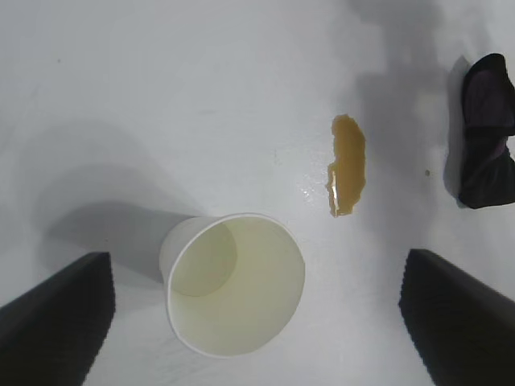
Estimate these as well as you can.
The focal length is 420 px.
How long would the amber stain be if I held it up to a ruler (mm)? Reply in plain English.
The maximum extent of the amber stain is roughly 72 mm.
